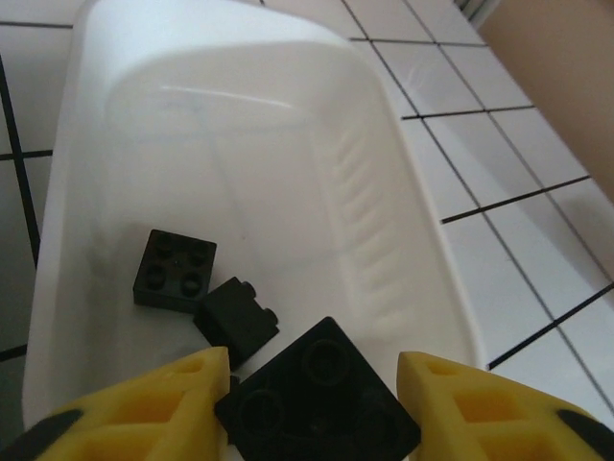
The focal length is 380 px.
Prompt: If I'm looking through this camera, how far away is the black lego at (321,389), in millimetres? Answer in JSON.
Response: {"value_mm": 79}

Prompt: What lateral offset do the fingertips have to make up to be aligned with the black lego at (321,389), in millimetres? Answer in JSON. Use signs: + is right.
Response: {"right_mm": 2}

